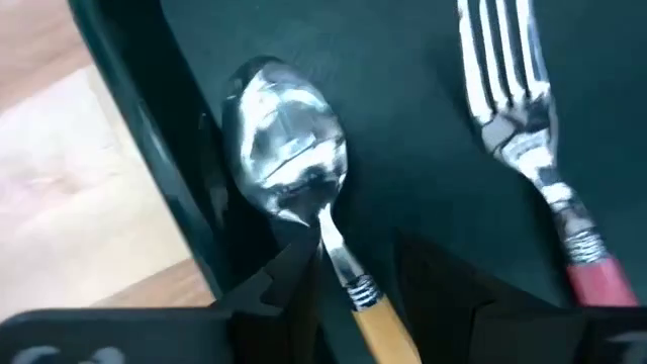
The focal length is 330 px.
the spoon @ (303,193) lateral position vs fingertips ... left: 0.018 m
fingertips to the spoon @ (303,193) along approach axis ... 0.009 m
